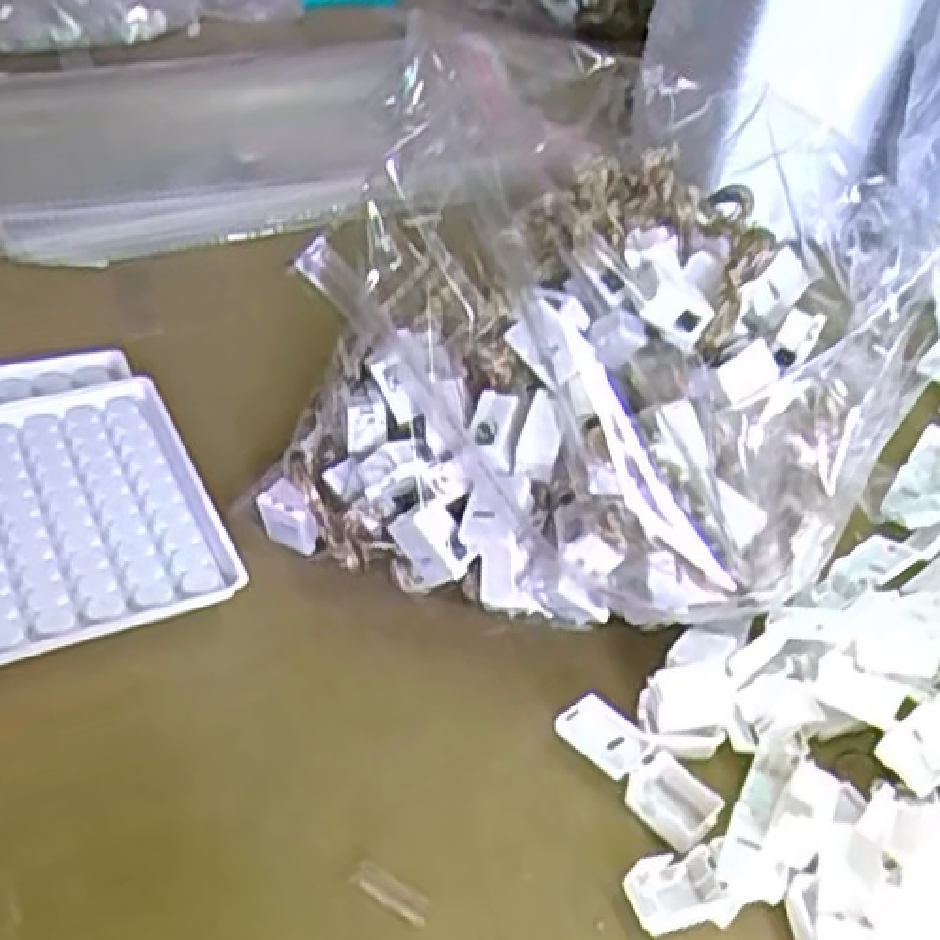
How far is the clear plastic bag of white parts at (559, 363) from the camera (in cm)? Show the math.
Edge pixels: (293, 260), (884, 448)
Physical size: about 22.4 cm
Apparent size = sqrt((884 - 293)^2 + (448 - 260)^2) = 620 px
Focal length: about 1150 px
Depth = focal length * physical size / apparent size = 1150 * 22.4 / 620 = 41.5 cm
